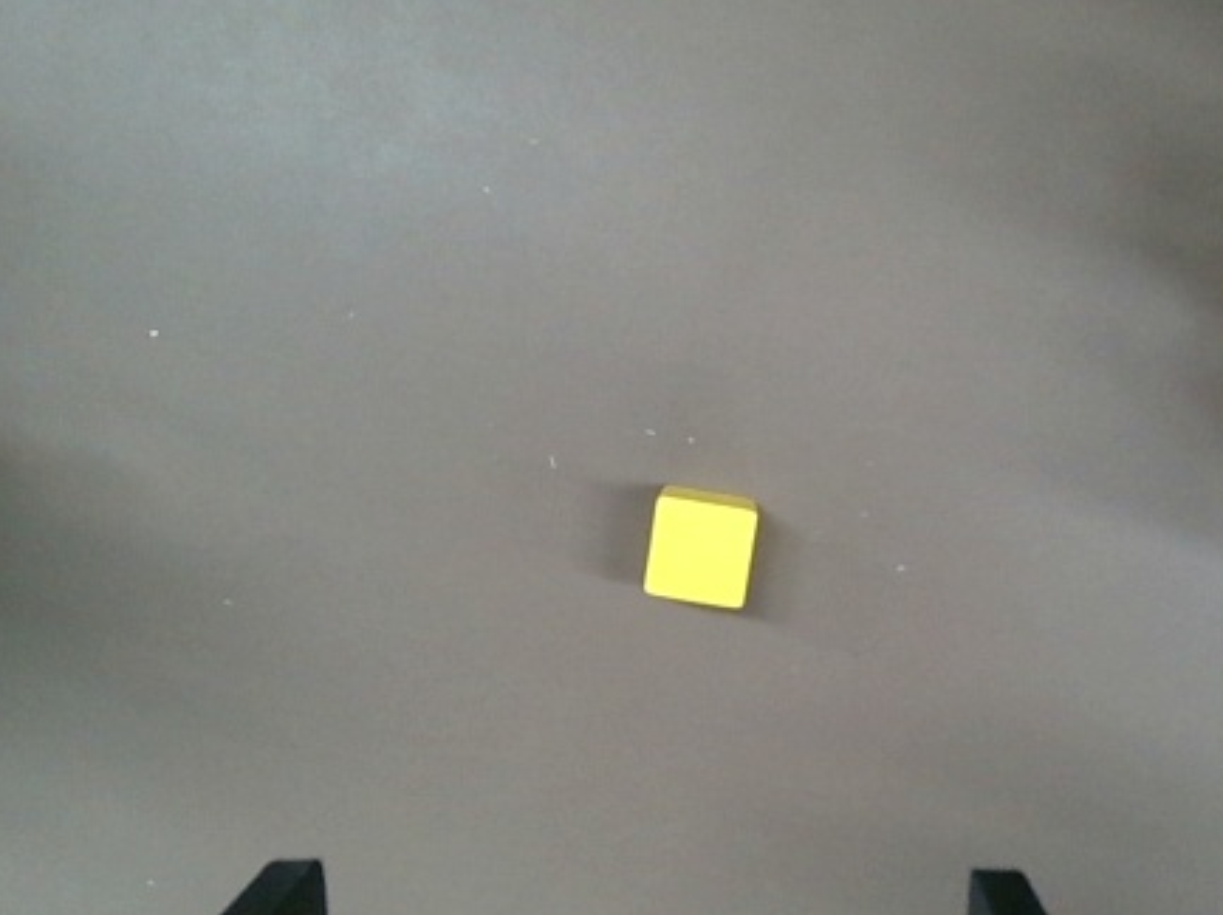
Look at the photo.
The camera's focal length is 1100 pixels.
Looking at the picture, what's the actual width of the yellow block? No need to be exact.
5 centimetres
